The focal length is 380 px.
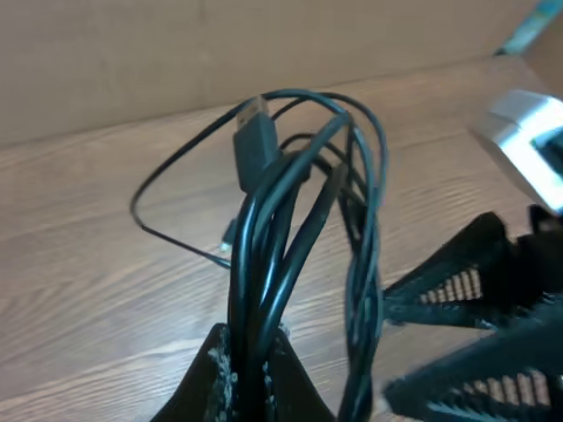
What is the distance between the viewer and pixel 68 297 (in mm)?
494

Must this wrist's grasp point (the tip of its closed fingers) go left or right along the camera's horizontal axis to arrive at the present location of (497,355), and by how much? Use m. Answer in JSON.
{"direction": "right", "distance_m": 0.086}

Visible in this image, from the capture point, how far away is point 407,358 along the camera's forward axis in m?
0.542

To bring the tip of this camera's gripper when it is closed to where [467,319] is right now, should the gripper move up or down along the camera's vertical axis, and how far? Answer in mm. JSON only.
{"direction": "down", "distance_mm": 25}

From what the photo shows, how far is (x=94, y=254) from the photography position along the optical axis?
0.526 metres

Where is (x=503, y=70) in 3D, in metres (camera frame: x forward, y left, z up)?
(0.876, -0.493, 0.312)

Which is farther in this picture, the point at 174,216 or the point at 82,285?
the point at 174,216

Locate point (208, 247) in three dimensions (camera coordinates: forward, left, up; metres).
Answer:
(0.563, 0.110, -0.055)

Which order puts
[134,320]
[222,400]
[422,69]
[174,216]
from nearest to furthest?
[222,400]
[134,320]
[174,216]
[422,69]

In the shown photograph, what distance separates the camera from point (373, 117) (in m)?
0.720

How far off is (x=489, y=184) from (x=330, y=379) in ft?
1.512

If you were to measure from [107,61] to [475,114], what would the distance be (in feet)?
2.279

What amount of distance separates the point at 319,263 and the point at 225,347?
1.678 ft

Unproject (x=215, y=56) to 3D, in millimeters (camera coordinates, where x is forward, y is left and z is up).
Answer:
(594, 105, 243)

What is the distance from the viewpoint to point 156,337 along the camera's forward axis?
0.493 meters

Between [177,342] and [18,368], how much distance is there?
196mm

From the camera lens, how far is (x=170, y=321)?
50.5 centimetres

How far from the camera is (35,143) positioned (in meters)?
0.590

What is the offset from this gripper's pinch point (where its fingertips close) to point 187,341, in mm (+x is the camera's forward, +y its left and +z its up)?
(403, 118, -140)

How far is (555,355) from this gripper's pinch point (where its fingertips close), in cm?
10.8

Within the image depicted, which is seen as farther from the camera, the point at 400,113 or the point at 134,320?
the point at 400,113

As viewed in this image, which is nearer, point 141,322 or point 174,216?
point 141,322

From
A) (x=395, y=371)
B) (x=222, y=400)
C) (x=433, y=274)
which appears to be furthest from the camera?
(x=395, y=371)

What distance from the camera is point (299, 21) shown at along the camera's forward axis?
0.599 metres

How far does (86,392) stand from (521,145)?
0.512m

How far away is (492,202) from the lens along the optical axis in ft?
2.281

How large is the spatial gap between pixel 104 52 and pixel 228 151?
237 mm
